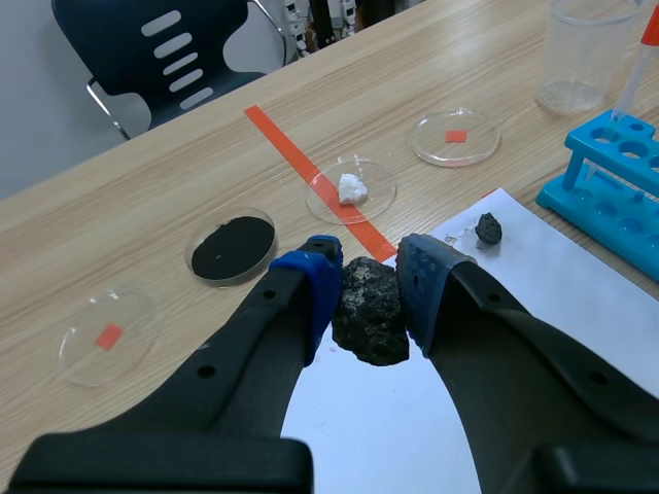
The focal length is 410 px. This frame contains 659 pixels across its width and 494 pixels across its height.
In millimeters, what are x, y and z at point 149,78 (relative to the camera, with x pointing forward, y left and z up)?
(1042, 476, 457)

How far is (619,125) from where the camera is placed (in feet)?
0.95

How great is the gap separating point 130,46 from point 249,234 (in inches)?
33.42

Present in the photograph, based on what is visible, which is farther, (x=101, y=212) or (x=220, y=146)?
(x=220, y=146)

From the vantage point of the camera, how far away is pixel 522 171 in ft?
1.25

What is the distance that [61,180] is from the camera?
514 millimetres

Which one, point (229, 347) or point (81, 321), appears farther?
point (81, 321)

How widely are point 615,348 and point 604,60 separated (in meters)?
0.28

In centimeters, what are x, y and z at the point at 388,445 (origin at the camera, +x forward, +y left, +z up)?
(25.5, -3.5, -12.1)

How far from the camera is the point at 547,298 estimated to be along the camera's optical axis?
0.30 meters

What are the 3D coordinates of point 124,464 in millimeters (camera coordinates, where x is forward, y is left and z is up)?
(50, 26, -26)

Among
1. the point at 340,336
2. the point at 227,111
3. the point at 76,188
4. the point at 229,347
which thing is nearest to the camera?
the point at 229,347

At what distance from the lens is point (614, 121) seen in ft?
0.96

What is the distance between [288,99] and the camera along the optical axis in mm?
536

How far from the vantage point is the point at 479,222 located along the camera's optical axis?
334mm

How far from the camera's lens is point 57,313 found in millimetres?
375

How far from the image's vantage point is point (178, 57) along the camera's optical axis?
107.1cm

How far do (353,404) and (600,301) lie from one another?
0.19 metres

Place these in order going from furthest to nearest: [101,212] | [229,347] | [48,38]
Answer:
[48,38] → [101,212] → [229,347]

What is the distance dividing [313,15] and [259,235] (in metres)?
1.80

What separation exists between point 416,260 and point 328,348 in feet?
0.61

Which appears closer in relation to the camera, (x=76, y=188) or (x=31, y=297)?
(x=31, y=297)

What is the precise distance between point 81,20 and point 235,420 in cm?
108.7
